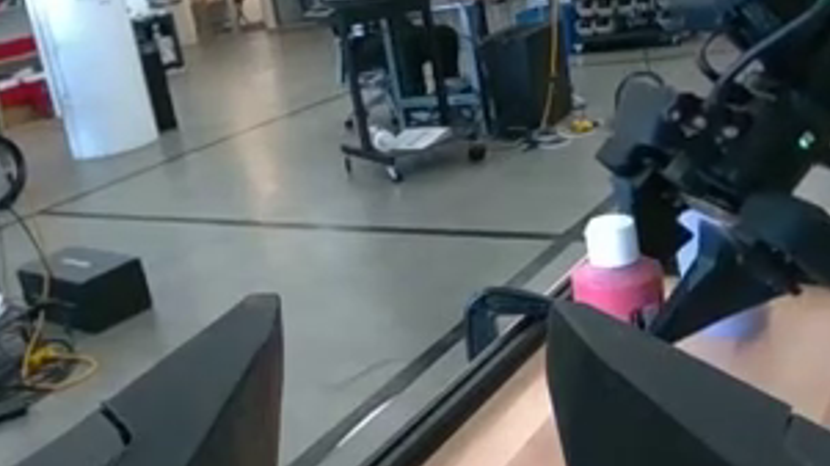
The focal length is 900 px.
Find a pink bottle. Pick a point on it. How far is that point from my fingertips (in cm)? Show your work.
Where the fingertips would meet: at (419, 335), depth ≈ 11.0 cm
Pink bottle: at (619, 279), depth ≈ 49.0 cm
Forward = object depth − fingertip depth = 49.0 − 11.0 = 38.0 cm
Right of the fingertips ≈ 14.5 cm
Down from the fingertips ≈ 3.6 cm
Straight-line distance = √(forward² + right² + down²) = √(38.0² + 14.5² + 3.6²) = 40.8 cm
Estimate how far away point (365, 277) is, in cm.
292.0
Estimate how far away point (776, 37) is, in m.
0.433
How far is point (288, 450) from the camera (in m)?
2.113
